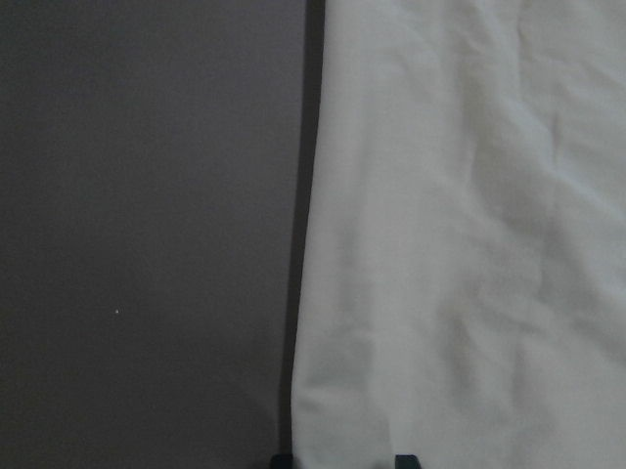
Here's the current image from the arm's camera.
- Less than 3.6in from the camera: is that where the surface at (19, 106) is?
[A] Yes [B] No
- B
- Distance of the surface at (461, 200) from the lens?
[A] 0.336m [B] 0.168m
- B
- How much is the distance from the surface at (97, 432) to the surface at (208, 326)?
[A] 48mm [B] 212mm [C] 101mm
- A
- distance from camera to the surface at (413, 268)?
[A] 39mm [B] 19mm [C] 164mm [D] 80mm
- C
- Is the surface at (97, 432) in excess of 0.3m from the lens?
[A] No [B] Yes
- A
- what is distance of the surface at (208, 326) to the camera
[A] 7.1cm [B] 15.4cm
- B
